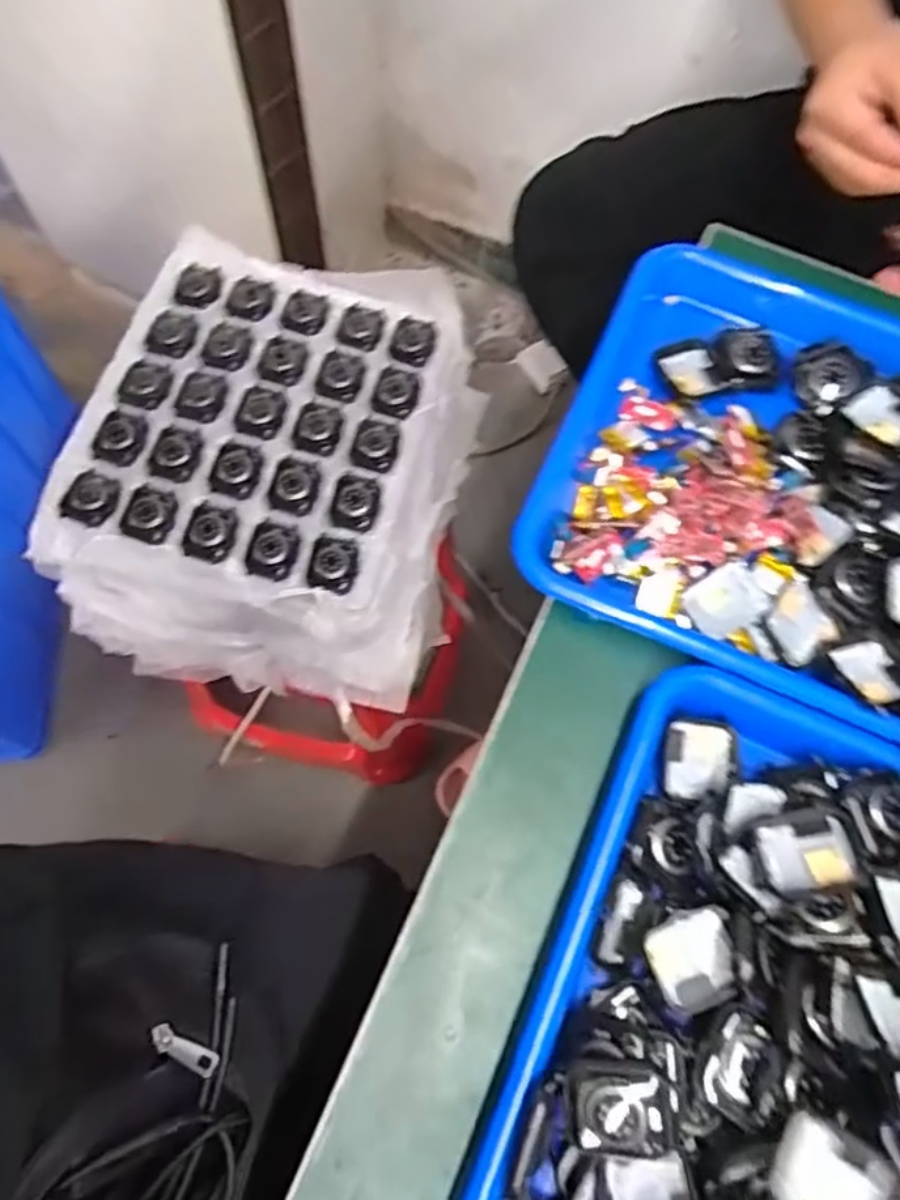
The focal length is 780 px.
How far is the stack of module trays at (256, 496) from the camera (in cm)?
70.0
